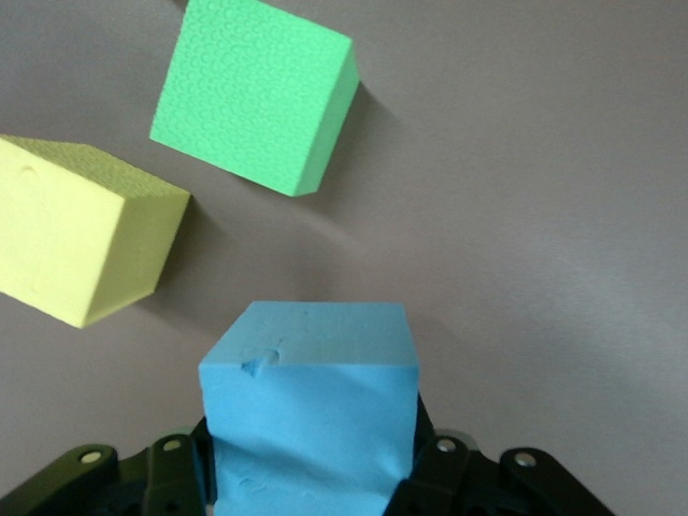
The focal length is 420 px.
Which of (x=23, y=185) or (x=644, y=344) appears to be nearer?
(x=23, y=185)

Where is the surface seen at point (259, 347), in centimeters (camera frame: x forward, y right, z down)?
(12.4, -2.6, 2.5)

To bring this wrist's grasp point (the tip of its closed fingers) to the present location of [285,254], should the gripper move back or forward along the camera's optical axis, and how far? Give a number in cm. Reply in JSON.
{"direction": "forward", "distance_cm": 6.1}

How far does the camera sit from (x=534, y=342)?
225mm

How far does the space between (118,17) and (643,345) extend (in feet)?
1.052

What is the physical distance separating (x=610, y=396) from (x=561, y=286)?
0.070 metres

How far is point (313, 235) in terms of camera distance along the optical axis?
8.74 inches

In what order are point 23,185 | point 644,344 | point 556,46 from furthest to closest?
point 644,344
point 556,46
point 23,185

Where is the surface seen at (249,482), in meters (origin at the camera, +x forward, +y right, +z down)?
(0.119, -0.028, 0.063)

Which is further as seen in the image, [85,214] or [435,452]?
[85,214]

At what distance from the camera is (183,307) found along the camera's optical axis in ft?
0.771

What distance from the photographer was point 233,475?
11.9 cm

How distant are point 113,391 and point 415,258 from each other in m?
0.196

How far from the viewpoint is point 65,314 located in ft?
0.581

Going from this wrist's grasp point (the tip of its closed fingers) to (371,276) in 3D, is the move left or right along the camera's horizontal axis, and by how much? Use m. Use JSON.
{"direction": "right", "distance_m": 0.023}

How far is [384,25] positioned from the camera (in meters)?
0.199

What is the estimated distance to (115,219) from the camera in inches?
6.62

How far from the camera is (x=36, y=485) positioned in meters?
0.095

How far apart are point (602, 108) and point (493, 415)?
0.559ft

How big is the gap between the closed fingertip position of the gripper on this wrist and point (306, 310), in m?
0.044

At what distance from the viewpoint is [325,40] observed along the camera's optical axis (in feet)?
0.482

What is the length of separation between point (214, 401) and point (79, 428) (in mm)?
199

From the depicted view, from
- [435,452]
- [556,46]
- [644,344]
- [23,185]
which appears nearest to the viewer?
[435,452]

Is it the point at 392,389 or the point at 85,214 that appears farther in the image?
the point at 85,214

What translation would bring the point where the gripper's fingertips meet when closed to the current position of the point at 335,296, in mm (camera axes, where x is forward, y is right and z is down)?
(64, 4, -44)

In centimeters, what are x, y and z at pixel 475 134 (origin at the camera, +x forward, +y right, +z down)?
(20.7, 6.4, -6.4)

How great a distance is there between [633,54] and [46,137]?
11.76 inches
